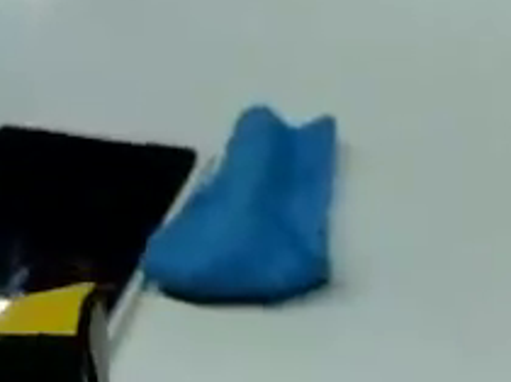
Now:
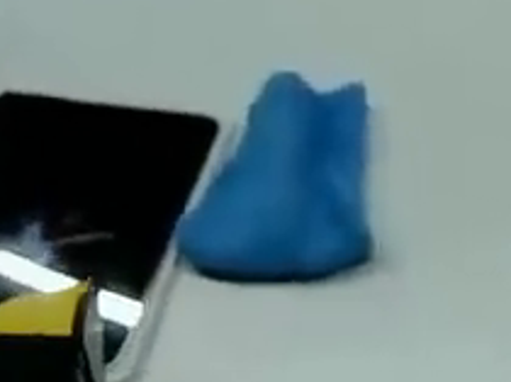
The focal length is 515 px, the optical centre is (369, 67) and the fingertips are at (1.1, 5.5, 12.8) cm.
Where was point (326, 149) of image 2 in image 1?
[293, 179]
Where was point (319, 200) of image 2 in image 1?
[283, 226]
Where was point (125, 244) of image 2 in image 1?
[98, 265]
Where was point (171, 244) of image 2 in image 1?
[139, 266]
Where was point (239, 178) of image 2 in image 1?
[208, 205]
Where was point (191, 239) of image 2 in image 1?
[156, 262]
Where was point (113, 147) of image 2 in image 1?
[97, 176]
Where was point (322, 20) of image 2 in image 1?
[305, 60]
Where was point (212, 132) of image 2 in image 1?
[191, 162]
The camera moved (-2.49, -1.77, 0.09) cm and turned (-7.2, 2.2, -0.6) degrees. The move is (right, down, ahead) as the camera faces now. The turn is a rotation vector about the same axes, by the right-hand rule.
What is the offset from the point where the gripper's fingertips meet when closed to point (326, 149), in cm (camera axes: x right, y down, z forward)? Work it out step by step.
Match in image 1: (293, 179)
Lens distortion: small
Without the rotation = (293, 179) rotated by (7.2, -2.2, 0.6) degrees = (273, 112)
Shift in x = 273 - 326 = -53 px
Pixels from centre = 273 - 369 = -96 px
Depth = (focal length * move right - pixels from centre * move ahead) / shift = (515 * (-2.49) - (-96) * 0.09) / (-53) = (-1282.35 - (-8.64)) / (-53) = -1273.71 / (-53) = 24.0 cm
Right of the camera = (x - centre x) * depth / focal length = (326 - 369) * 24.0 / 515 = -2.0 cm
Down from the camera = (y - centre y) * depth / focal length = (149 - 67) * 24.0 / 515 = 3.8 cm
Offset = (right, down, depth) - fingertips = (-2.0, 3.8, 24.0) - (1.1, 5.5, 12.8) = (-3.1, -1.7, 11.2) cm
Would the fingertips close on that exact spot? no
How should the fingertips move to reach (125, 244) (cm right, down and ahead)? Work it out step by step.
Match in image 1: (98, 265)
Lens distortion: too large to triangulate
Depth: about 22.8 cm
Right of the camera: about -12.3 cm
Down from the camera: about 9.0 cm
Offset = (right, down, depth) - fingertips = (-12.3, 9.0, 22.8) - (1.1, 5.5, 12.8) = (-13.4, 3.5, 10.0) cm
Would the fingertips close on that exact spot? no
